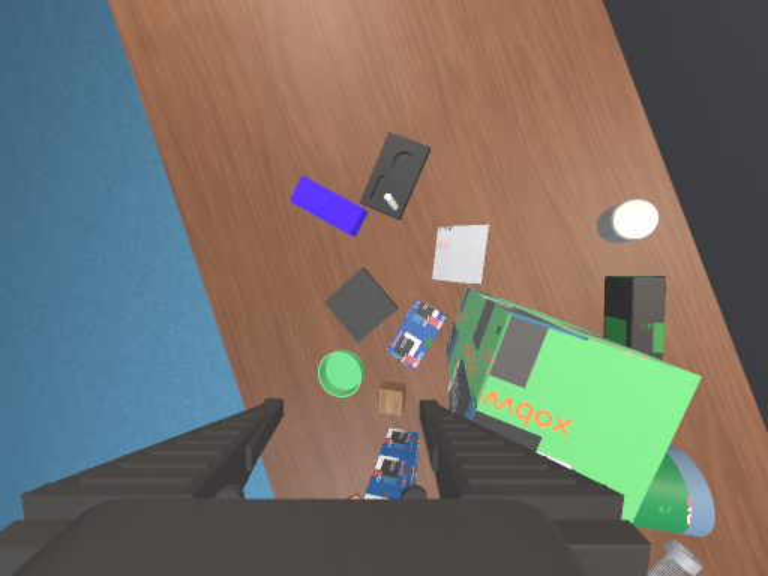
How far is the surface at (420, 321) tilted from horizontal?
0°
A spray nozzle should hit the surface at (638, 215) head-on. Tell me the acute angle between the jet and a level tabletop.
90°
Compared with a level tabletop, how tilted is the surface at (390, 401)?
0°
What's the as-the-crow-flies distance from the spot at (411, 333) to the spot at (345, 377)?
101 millimeters
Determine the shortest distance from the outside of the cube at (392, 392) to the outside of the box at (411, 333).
23 millimeters
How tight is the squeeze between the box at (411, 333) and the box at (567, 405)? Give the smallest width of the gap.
9 millimeters
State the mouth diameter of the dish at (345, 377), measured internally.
50 millimeters
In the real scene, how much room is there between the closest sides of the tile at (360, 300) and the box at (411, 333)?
12 millimeters
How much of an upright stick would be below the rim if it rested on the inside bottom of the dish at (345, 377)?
14 millimeters
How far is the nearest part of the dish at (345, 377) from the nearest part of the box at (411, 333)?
34 millimeters
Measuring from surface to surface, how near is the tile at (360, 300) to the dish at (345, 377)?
15 millimeters
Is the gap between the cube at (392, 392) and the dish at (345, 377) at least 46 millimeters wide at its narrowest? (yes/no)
no
